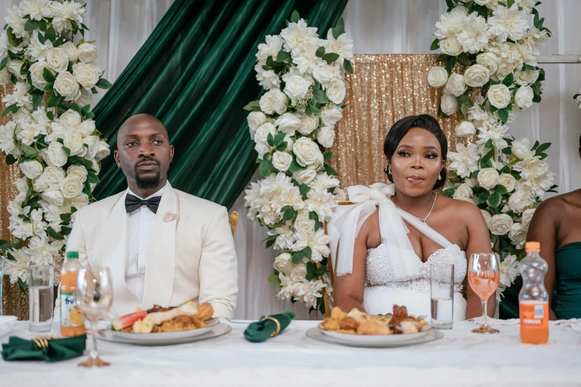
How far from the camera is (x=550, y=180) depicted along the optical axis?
12.1 ft

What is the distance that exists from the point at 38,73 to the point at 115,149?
24.7 inches

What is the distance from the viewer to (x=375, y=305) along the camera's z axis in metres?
3.14

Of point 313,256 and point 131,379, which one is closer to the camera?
point 131,379

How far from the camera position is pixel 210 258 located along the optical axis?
2.97 metres

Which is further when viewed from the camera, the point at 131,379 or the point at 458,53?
the point at 458,53

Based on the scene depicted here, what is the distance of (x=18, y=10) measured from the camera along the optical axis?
11.5ft

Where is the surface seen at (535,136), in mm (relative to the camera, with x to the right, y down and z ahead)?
(1621, -375, 4098)

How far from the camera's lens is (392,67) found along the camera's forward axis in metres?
3.92

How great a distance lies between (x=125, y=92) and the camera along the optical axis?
3.79m

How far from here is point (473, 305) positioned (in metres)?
3.06

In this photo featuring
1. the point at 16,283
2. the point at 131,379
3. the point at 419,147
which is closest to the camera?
the point at 131,379

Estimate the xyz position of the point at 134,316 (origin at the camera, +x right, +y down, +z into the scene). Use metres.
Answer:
(-0.45, 0.36, 1.79)

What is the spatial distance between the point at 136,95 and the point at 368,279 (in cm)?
186

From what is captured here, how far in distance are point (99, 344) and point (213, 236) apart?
1.27 metres

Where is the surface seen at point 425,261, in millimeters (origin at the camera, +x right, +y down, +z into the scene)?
(699, 352, 3217)

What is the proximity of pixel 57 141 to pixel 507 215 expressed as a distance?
2611 mm

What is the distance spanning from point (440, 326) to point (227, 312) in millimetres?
1148

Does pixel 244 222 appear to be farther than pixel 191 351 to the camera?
Yes

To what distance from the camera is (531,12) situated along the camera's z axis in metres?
3.91

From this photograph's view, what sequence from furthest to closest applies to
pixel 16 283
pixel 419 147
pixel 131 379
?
pixel 16 283 → pixel 419 147 → pixel 131 379

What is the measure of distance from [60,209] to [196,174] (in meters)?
0.82

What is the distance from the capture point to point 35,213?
3525 mm
